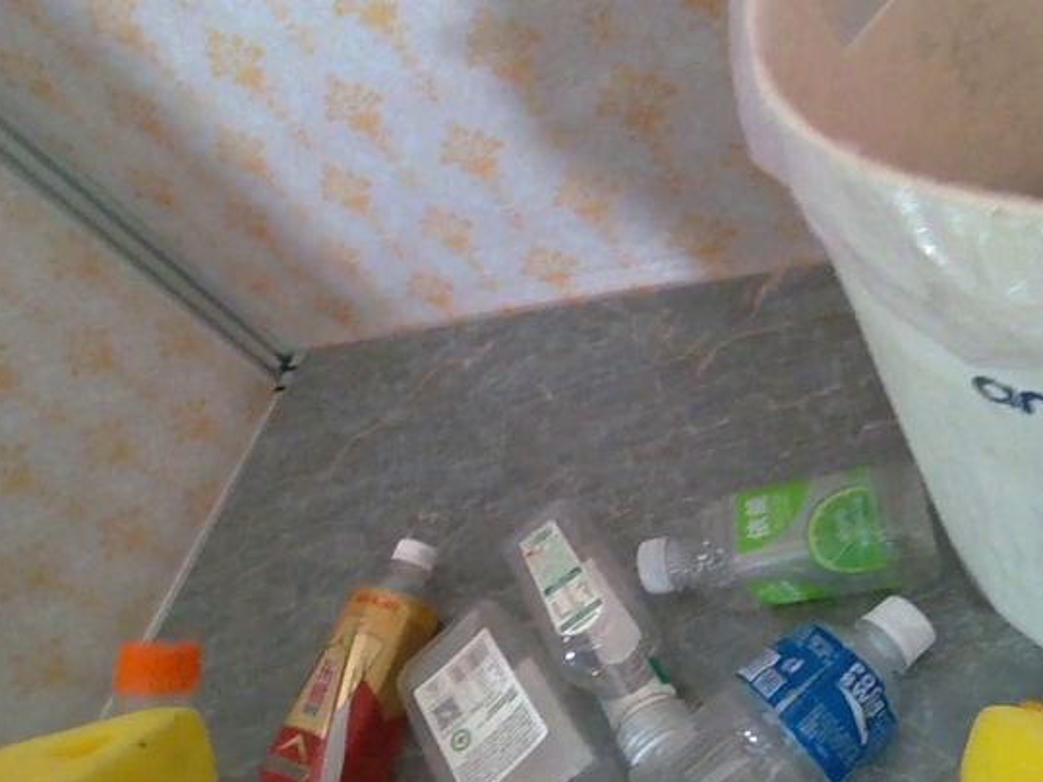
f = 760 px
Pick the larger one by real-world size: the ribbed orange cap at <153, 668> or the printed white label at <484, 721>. The printed white label
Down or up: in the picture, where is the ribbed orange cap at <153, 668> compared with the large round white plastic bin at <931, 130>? Down
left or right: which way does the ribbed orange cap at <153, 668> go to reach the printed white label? Right
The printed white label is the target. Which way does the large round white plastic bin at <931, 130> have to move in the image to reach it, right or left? Left
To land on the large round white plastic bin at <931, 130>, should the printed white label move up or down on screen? Up
